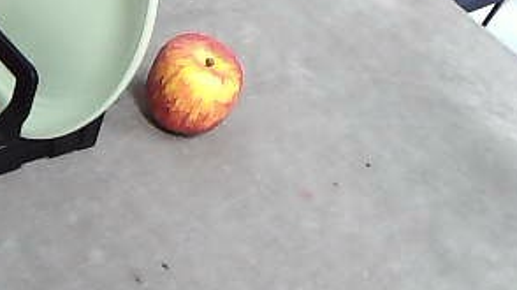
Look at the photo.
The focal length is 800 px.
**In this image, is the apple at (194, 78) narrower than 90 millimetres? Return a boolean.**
True

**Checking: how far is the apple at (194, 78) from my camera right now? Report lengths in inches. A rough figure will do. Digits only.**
23

